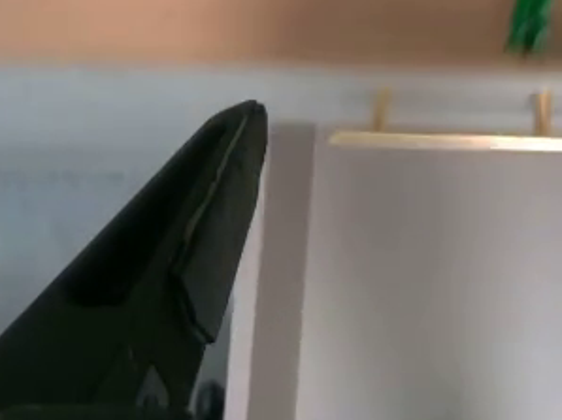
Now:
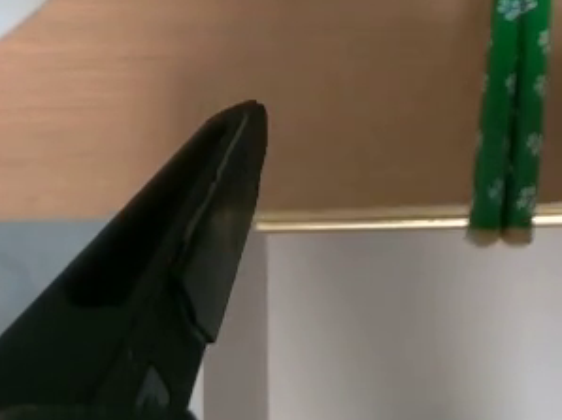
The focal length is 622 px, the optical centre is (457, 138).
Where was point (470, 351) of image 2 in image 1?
[482, 314]
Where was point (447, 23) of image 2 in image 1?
out of view
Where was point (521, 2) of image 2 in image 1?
out of view
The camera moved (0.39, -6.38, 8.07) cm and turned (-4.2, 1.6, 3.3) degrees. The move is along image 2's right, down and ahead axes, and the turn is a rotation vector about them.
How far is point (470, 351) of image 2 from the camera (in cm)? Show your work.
In image 1: (482, 314)
Lens distortion: small
Without the rotation = (482, 314) rotated by (4.2, -1.6, -3.3) degrees = (473, 264)
Disparity in y = 264 - 351 = -87 px
Pixels from centre = 264 - 138 = 126 px
Depth = (focal length * move down - pixels from centre * move ahead) / disparity = (622 * (-6.38) - 126 * 8.07) / (-87) = (-3968.36 - 1016.82) / (-87) = -4985.18 / (-87) = 57.3 cm
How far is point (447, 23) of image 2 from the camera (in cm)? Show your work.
In image 1: out of view, so can't triangulate
Depth by eye ≈ 16.2 cm
